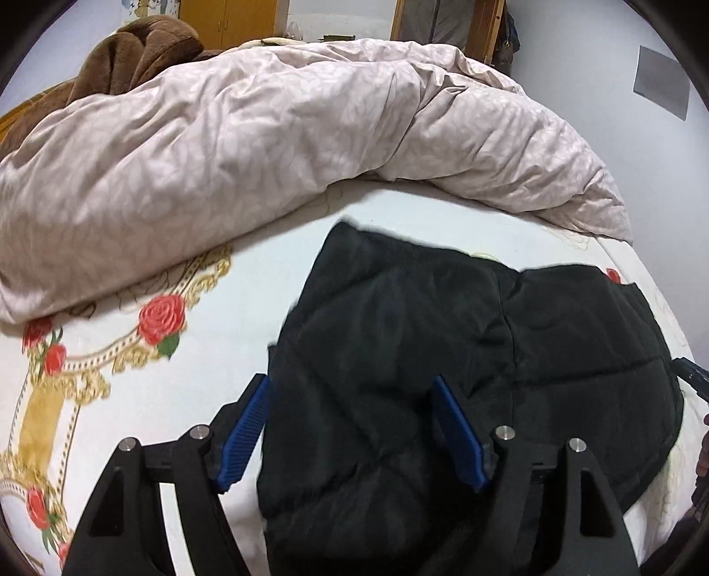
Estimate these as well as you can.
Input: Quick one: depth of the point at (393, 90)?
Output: roughly 30.6 cm
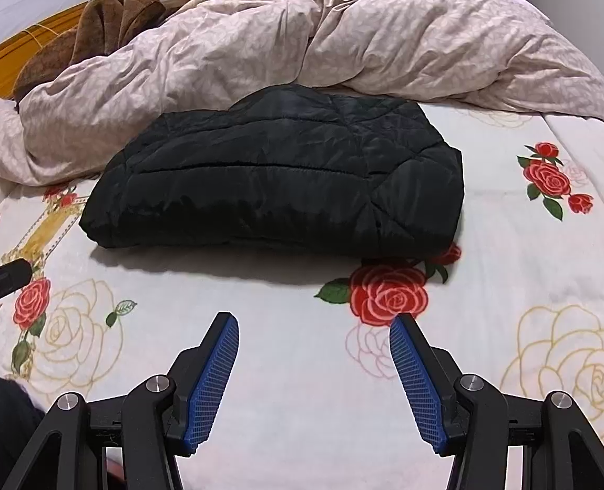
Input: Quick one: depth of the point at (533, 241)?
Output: roughly 34.3 cm
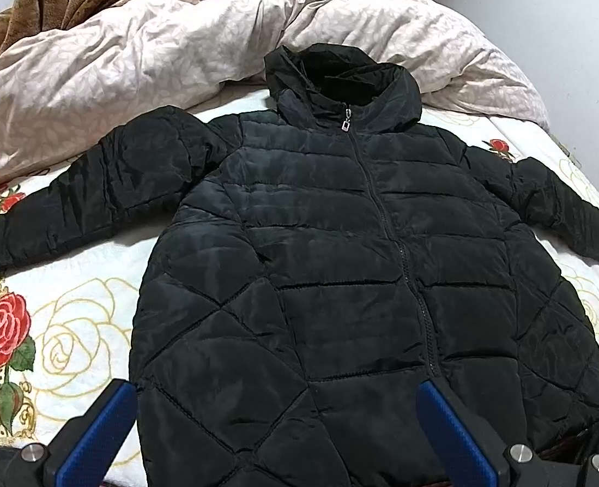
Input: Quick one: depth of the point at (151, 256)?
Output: roughly 28.4 cm
